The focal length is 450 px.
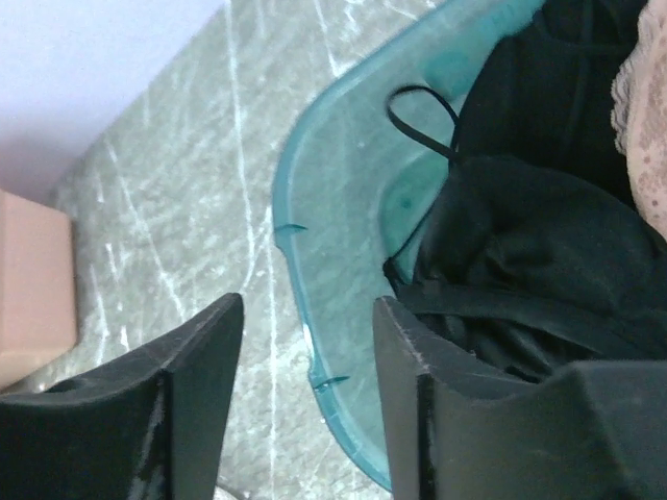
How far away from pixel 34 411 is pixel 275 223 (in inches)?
9.79

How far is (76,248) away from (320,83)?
1.295ft

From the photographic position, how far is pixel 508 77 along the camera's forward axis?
25.8 cm

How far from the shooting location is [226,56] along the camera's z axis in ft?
1.593

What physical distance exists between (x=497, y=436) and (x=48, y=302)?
58.5 centimetres

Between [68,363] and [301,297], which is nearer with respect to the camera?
[301,297]

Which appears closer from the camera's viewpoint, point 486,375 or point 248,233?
point 486,375

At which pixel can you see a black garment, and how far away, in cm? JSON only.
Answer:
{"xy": [543, 250], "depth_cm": 22.6}

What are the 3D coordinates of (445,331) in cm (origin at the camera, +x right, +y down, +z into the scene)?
(6.4, 4.6, 25.8)

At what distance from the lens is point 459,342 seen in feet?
0.837

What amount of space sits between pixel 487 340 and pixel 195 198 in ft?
1.095

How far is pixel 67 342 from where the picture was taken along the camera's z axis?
524mm

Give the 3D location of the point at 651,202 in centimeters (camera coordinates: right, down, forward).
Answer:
(15.3, -2.3, 21.7)

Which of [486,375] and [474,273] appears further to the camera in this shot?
[474,273]

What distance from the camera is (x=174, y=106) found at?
0.520 meters

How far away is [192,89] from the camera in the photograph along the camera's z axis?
1.666 ft

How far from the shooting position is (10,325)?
1.535 ft

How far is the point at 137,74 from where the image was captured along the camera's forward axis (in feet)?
1.790

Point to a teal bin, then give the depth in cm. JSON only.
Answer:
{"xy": [345, 207], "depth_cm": 32.7}
